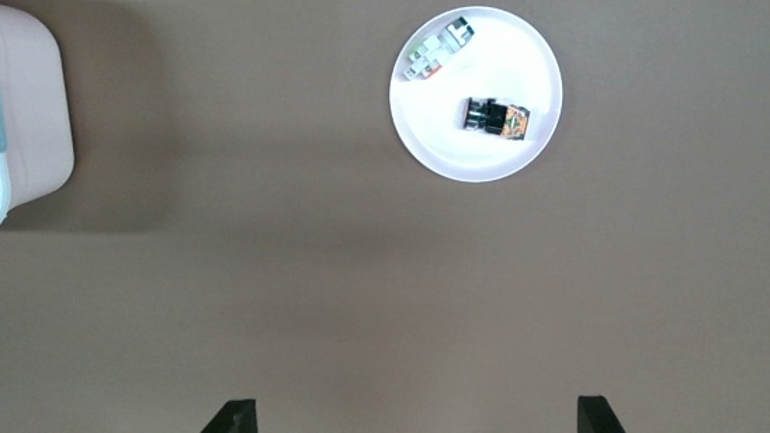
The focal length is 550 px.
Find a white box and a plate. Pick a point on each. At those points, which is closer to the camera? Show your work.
White box: at (35, 130), depth ≈ 52.7 cm
Plate: at (507, 63), depth ≈ 58.2 cm
Compare the depths: 52.7 < 58.2
Closer to the camera: white box
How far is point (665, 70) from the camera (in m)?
0.589
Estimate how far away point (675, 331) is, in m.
0.663
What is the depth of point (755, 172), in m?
0.616
